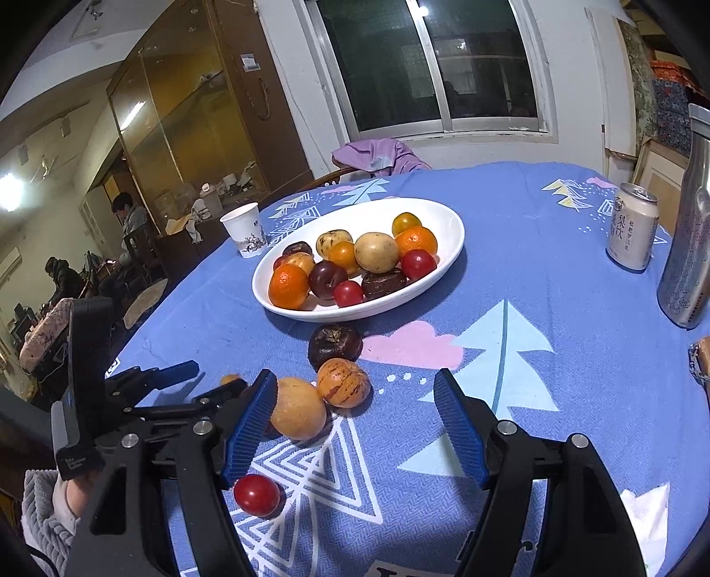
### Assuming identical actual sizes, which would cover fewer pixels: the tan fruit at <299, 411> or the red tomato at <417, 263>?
The red tomato.

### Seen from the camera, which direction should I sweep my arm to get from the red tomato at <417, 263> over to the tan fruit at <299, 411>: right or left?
Left.

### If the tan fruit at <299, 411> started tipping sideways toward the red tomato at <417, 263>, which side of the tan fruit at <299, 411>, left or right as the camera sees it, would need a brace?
Right.

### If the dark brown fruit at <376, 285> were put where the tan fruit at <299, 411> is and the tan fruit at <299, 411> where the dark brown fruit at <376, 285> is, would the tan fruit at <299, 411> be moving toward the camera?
No.

